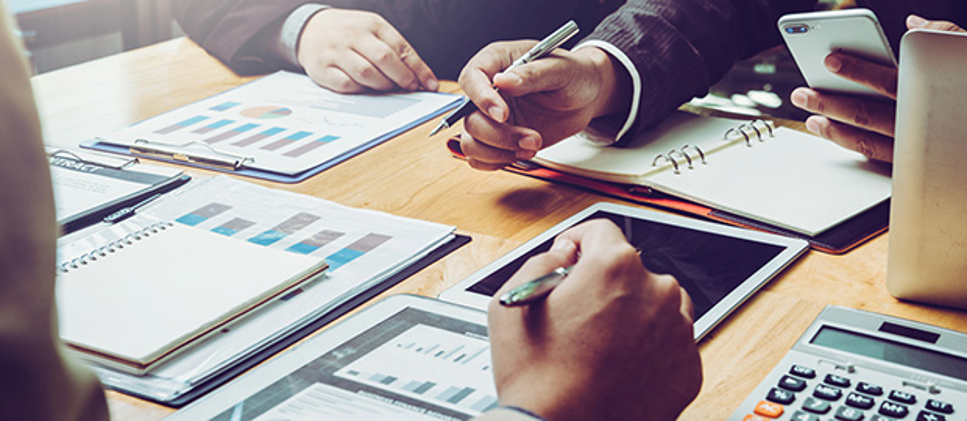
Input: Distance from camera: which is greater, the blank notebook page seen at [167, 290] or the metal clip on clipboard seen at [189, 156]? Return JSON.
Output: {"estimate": "metal clip on clipboard"}
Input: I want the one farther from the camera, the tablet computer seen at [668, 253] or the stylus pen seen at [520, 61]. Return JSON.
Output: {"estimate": "stylus pen"}
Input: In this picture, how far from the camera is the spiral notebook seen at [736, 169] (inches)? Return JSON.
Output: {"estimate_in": 36.7}
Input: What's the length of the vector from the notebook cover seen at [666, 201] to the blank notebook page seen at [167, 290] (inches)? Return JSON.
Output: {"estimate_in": 13.1}
